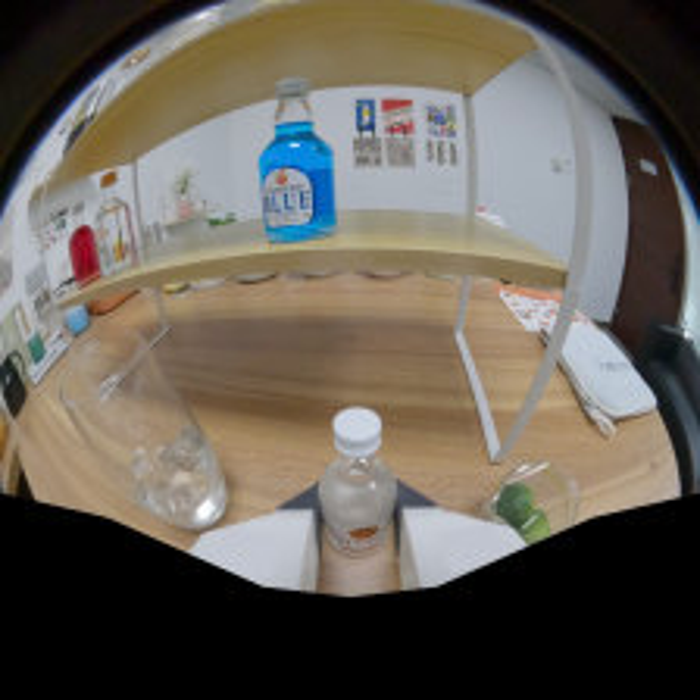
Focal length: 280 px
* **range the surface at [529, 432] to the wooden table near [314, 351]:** 10.1 in
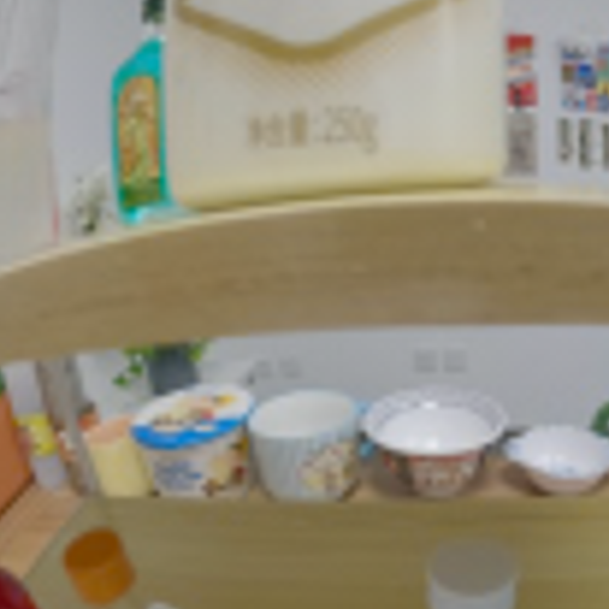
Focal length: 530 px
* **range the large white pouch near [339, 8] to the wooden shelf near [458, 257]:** 1.4 in
